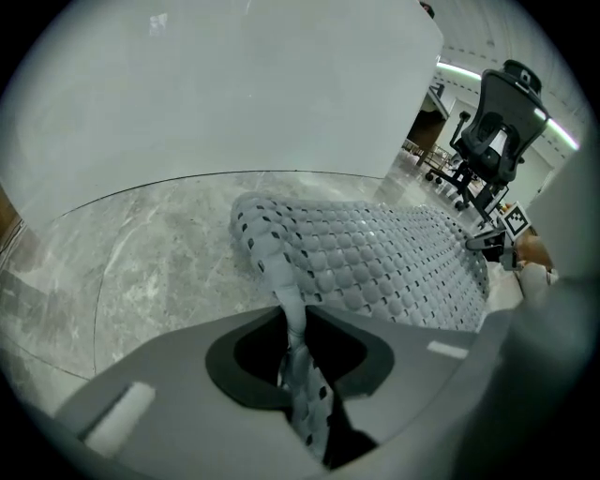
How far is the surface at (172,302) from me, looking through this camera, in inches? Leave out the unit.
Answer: 4.5
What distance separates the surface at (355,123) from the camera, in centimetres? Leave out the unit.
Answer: 28.8
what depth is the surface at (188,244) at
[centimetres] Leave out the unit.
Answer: 16.0
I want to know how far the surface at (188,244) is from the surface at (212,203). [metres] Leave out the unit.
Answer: 0.085
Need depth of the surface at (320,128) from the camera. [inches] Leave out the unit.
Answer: 11.0
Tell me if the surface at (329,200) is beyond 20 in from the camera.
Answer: no
